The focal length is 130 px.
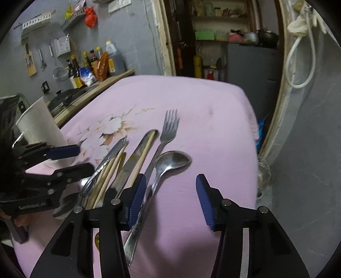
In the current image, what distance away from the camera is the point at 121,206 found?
7.3 centimetres

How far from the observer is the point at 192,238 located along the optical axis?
0.306 feet

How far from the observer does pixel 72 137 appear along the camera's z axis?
25.5cm

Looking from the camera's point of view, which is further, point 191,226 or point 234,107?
point 234,107

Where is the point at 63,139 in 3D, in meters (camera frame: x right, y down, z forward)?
(-0.195, -0.006, 0.184)

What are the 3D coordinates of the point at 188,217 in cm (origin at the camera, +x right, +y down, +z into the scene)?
(1.8, 7.1, 10.9)

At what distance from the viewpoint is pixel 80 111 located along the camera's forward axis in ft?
1.191

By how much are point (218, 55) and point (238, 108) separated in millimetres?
1783

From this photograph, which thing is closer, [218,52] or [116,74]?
[116,74]

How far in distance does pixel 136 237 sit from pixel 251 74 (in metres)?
1.151

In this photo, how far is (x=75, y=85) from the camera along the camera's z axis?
2.296 feet

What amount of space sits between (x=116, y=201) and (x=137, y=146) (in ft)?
0.414

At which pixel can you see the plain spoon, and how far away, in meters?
[170, 161], 0.153 meters

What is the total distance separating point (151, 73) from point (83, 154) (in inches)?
27.61

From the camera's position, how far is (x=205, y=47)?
57.59 inches

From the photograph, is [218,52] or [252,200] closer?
[252,200]

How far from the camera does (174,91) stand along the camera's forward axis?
319 millimetres

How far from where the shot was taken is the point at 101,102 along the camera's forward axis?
36.8 cm
